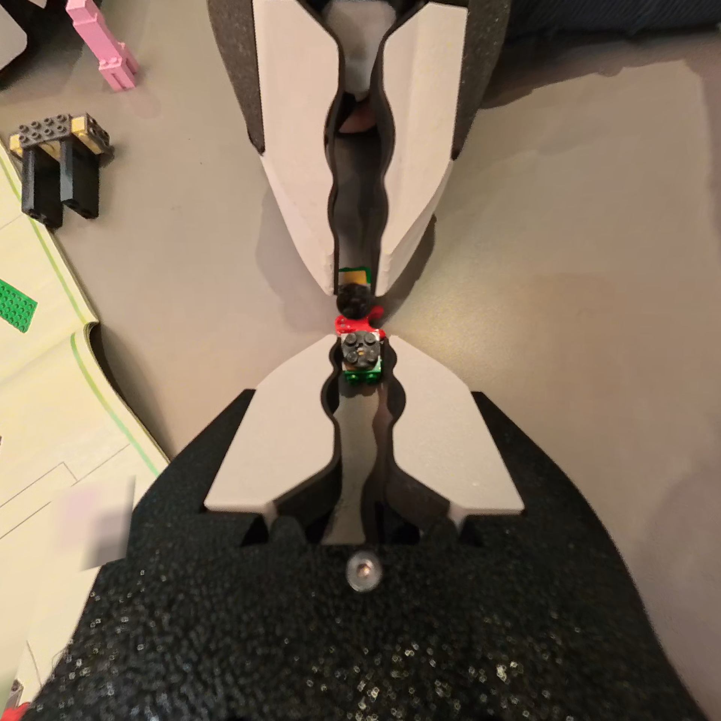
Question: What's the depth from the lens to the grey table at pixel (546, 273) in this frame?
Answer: It's about 15.0 centimetres away.

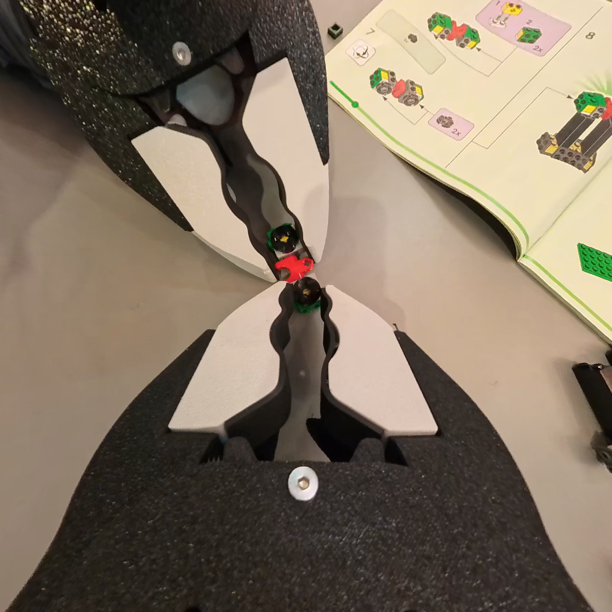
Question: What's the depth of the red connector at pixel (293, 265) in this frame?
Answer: It's about 15.5 centimetres away.

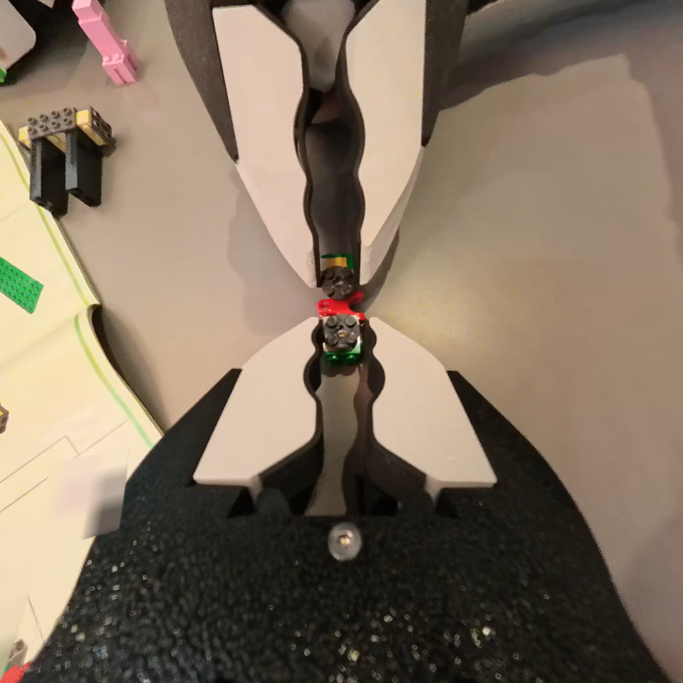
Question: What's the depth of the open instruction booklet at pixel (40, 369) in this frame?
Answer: It's about 14.1 centimetres away.

